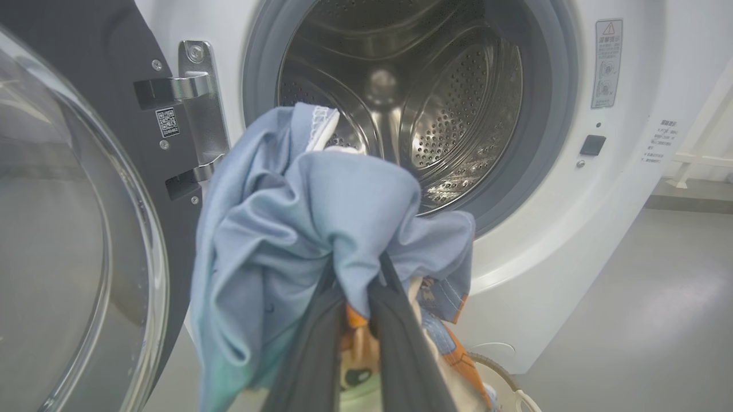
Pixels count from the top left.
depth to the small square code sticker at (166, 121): 0.213 meters
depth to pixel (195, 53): 0.235 meters
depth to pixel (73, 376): 0.163 meters
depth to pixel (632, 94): 0.272 meters
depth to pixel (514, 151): 0.340 meters
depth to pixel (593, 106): 0.282 meters
